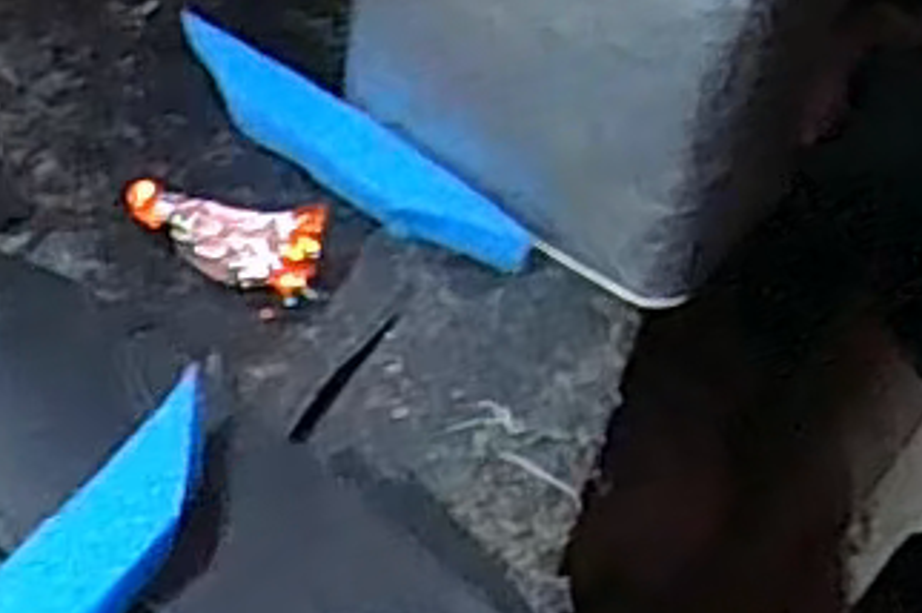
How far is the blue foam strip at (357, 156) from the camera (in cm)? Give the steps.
Edges: (182, 34), (529, 267)
True span: about 15.7 cm
Apparent span = sqrt((529 - 182)^2 + (267 - 34)^2) = 418 px
Focal length: about 1600 px
Distance = focal length * true span / apparent span = 1600 * 15.7 / 418 = 60.1 cm
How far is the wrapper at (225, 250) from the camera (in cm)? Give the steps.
Edges: (124, 206), (327, 236)
True span: about 7.2 cm
Apparent span = sqrt((327 - 124)^2 + (236 - 206)^2) = 205 px
Distance = focal length * true span / apparent span = 1600 * 7.2 / 205 = 56.2 cm
